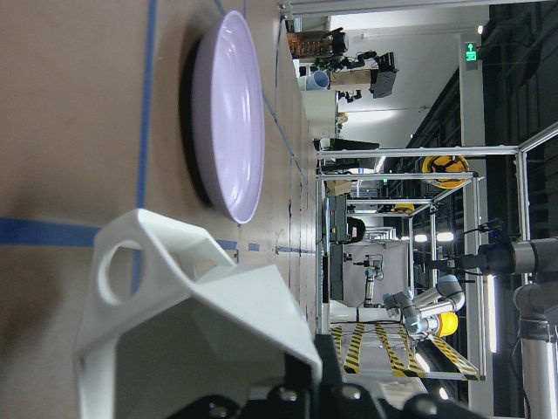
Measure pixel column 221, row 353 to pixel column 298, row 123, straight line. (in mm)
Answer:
It's about 1031 millimeters.
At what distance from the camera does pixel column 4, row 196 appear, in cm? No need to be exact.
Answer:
The depth is 15 centimeters.
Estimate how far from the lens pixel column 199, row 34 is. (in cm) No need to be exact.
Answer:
Around 35 centimeters.
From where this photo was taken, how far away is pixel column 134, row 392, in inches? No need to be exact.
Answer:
Depth: 6 inches.
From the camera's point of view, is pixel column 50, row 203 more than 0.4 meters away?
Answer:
no
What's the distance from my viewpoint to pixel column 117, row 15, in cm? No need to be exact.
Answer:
Pixel column 117, row 15 sits about 22 centimeters away.
